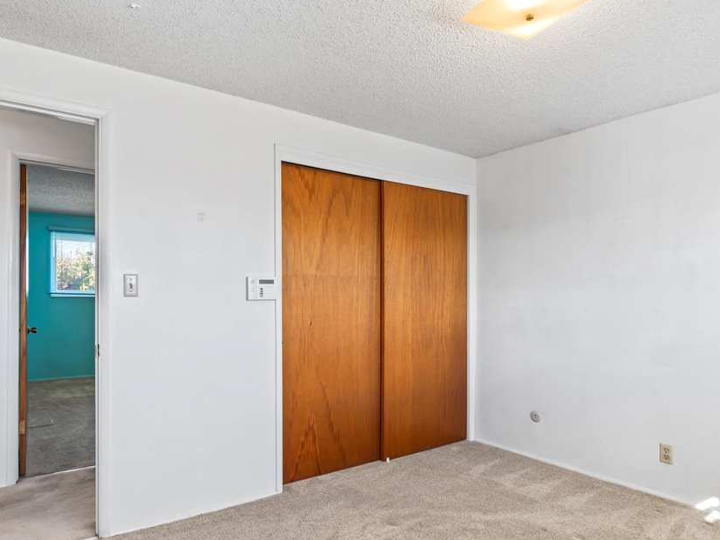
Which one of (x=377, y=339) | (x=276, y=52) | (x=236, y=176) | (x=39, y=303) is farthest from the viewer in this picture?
(x=39, y=303)

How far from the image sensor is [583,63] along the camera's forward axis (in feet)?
8.28

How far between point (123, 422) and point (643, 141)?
3227mm

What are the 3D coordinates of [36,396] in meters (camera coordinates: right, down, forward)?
(-3.57, 1.40, 5.45)

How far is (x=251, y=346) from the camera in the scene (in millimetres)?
2852

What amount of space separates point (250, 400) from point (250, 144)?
4.66 ft

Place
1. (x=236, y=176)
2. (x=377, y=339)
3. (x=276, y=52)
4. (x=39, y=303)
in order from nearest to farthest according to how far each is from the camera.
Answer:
1. (x=276, y=52)
2. (x=236, y=176)
3. (x=377, y=339)
4. (x=39, y=303)

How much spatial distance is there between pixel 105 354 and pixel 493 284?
2.76 meters

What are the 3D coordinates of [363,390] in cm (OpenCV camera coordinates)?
(1, 81, 347)

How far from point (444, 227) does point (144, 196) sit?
225 cm

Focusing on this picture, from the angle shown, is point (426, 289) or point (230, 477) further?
point (426, 289)

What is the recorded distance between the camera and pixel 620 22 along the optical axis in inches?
84.7

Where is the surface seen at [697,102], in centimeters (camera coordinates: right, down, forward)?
(181, -89, 298)

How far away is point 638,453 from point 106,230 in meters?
3.18

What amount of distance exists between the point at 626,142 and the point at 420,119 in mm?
1229

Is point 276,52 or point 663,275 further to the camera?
point 663,275

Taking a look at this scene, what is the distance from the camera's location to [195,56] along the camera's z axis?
236 centimetres

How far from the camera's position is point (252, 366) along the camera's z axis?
9.35ft

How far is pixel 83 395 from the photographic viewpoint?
18.4 feet

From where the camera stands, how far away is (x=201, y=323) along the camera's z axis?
2657mm

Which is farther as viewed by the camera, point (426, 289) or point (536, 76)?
point (426, 289)

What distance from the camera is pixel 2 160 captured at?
118 inches

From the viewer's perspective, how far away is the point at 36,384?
20.2 ft
